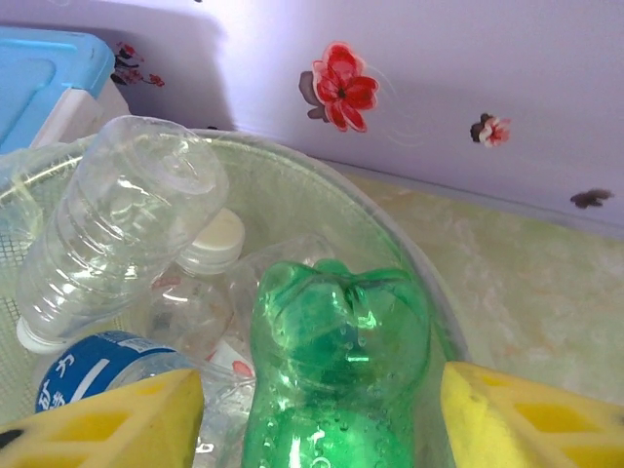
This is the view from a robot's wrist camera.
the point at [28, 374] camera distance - 20.0 cm.
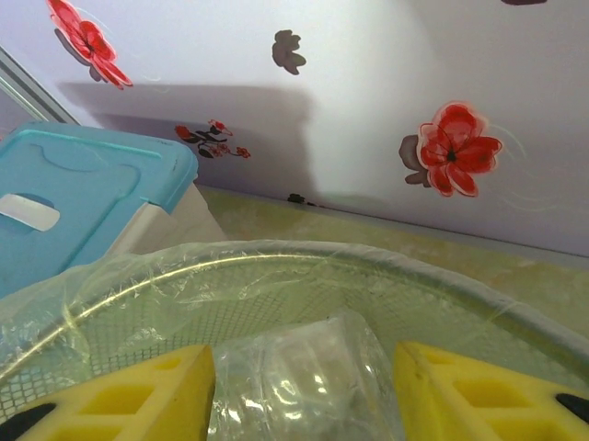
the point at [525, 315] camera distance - 9.2 cm.
